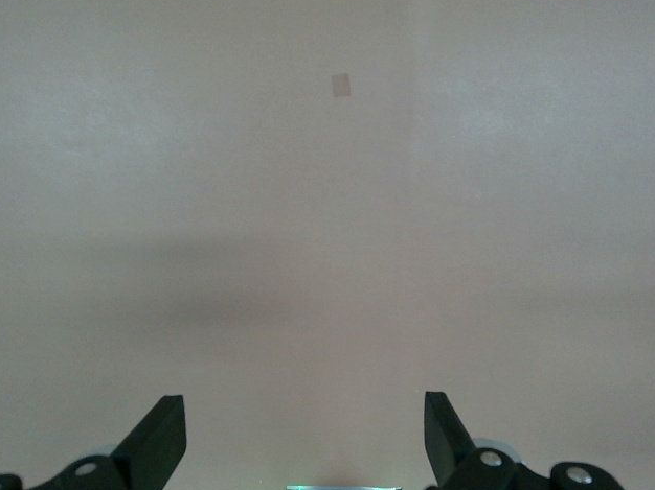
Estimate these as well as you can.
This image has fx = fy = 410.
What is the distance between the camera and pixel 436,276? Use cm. 59.7
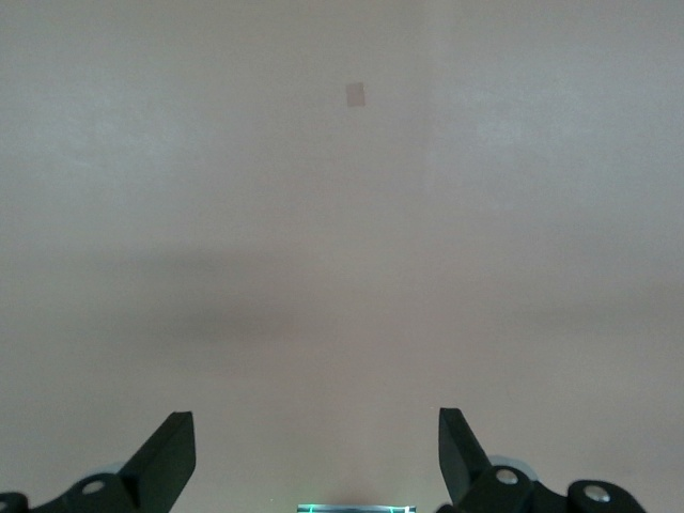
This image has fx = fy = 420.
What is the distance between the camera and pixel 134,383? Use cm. 64.1
